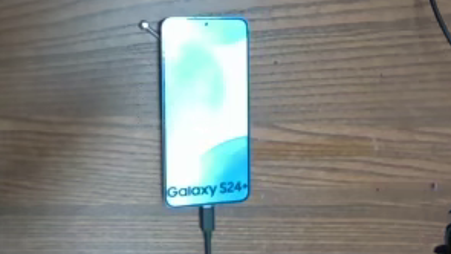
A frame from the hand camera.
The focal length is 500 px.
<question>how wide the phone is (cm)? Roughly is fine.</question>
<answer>7</answer>
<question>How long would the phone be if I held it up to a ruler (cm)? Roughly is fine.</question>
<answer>16</answer>
